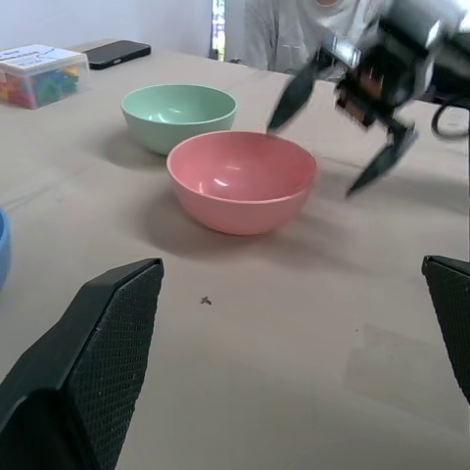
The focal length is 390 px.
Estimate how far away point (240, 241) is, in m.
0.35
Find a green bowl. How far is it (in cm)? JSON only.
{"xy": [185, 105], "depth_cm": 52.0}
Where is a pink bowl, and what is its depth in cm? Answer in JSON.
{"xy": [244, 183], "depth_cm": 40.0}
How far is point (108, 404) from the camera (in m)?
0.07
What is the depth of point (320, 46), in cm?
32.2
